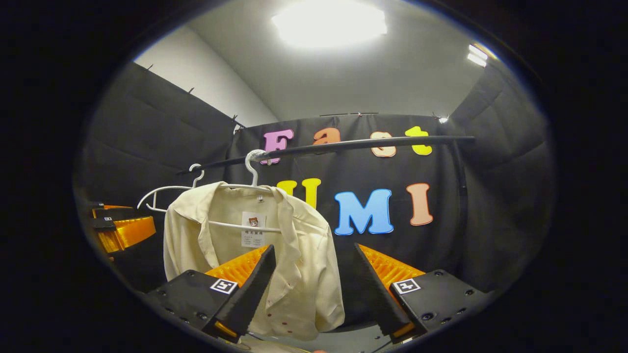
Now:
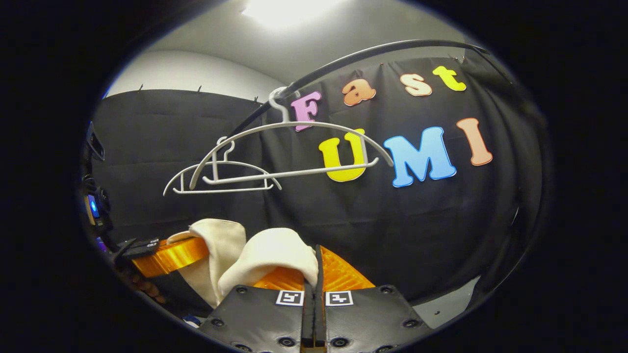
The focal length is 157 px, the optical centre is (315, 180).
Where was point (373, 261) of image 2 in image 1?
hidden
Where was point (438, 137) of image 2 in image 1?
[385, 198]
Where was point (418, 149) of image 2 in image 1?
[363, 206]
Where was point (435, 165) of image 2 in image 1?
[375, 222]
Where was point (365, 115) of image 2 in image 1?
[327, 166]
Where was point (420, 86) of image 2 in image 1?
[386, 146]
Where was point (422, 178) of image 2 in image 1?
[361, 231]
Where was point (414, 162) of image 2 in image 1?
[358, 217]
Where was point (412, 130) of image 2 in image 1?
[364, 189]
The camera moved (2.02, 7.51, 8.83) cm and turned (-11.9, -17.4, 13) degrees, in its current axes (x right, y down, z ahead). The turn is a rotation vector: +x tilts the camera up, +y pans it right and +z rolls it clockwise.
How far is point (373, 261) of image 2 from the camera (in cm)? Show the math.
Same point in image 1: hidden, so can't triangulate
Depth ~ 70.9 cm
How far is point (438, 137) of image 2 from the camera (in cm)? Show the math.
Same point in image 1: (385, 198)
Lens distortion: too large to triangulate
Depth ~ 57.5 cm
